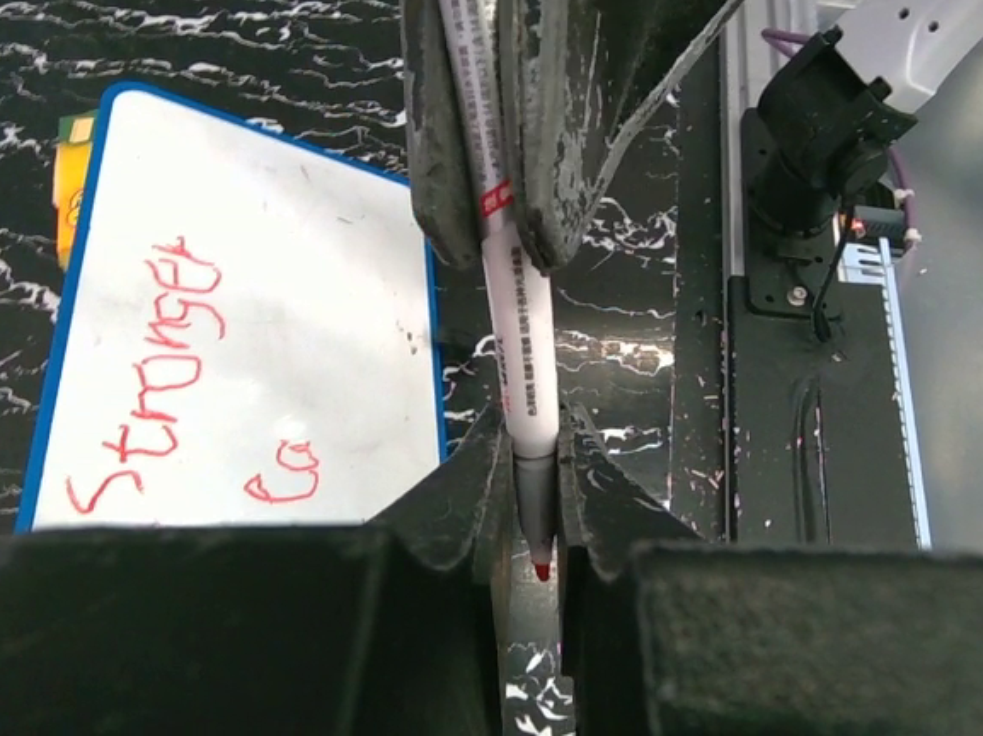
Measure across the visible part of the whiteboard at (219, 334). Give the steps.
Real size ~ 20.8 cm
Edge pixels: (62, 303), (438, 379)
Size in pixels = sqrt((438 - 62)**2 + (379 - 303)**2) = 384 px
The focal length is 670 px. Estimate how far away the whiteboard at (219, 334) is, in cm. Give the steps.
Distance from the camera = focal length * real size / size in pixels = 670 * 20.8 / 384 = 36.3 cm
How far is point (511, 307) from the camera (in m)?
0.10
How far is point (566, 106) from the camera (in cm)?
9.6
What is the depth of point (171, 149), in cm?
38.0
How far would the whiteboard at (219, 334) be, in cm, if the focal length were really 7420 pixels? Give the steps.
Distance from the camera = focal length * real size / size in pixels = 7420 * 20.8 / 384 = 401.9 cm
